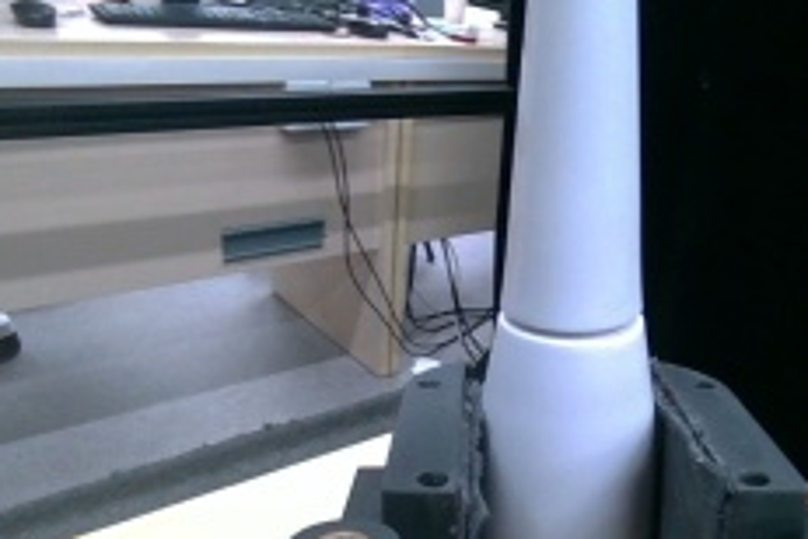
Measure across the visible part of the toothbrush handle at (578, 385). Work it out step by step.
Actual span ≈ 2.1 cm
Opposite edges: (484, 382), (652, 388)
Span in the image = √((652 − 484)² + (388 − 382)²) = 168 px
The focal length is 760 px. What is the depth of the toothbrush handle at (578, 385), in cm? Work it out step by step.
Depth = focal length × actual span / span in the image = 760 × 2.1 / 168 = 9.5 cm
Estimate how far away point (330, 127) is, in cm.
142.9
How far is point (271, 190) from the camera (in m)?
1.428
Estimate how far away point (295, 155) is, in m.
1.424
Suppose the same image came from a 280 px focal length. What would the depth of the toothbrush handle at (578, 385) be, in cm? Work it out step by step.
Depth = focal length × actual span / span in the image = 280 × 2.1 / 168 = 3.5 cm
